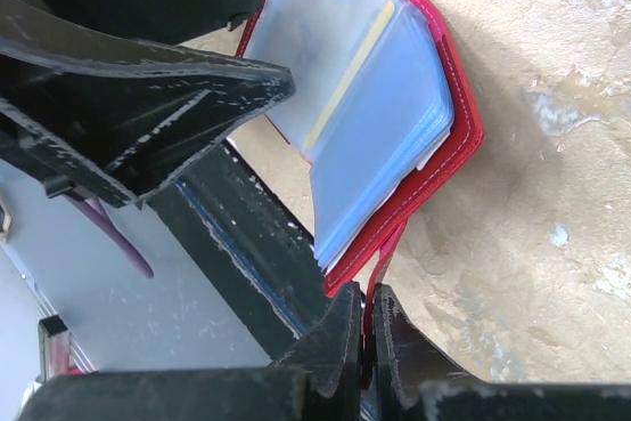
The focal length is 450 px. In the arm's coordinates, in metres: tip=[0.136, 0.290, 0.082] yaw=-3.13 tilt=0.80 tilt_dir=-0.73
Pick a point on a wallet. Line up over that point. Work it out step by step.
Wallet: at (370, 56)
Spot straight below the gripper: (465, 233)
Gap right in the image ≈ -0.042 m
Gap up in the image ≈ 0.074 m
Image right, in the arm's axes = (cos(yaw), sin(yaw)) = (cos(-3.13), sin(-3.13)) = (-1.000, -0.012)
Image up, in the arm's axes = (-sin(yaw), cos(yaw)) = (0.012, -1.000)
Move = gap right × image right + gap up × image up = -0.042 × (-1.000, -0.012) + 0.074 × (0.012, -1.000) = (0.043, -0.073) m
New position = tip + move = (0.136, 0.290) + (0.043, -0.073) = (0.179, 0.217) m
Distance to move = √(0.043² + (-0.073)²) = 0.085 m
Lined up already (within 0.02 m)? 0.085 ≥ 0.02, so no
